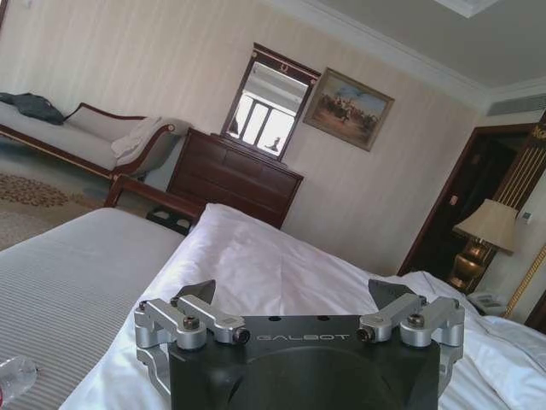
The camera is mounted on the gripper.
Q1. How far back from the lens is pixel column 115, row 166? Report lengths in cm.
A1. Approx. 284.9 centimetres

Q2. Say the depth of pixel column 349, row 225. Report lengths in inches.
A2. Approx. 149.8 inches

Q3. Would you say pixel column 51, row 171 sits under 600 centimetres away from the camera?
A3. Yes

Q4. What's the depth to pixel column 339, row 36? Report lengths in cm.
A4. Approx. 341.4 centimetres

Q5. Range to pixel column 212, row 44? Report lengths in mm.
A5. Approx. 3372 millimetres

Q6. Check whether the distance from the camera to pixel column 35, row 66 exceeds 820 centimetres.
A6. No

